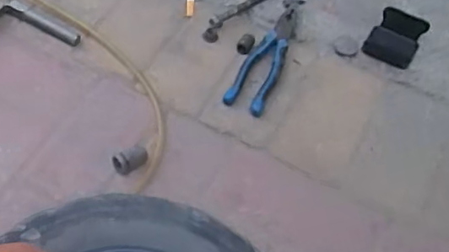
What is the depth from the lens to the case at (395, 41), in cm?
79.1
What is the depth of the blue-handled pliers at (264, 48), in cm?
77.0
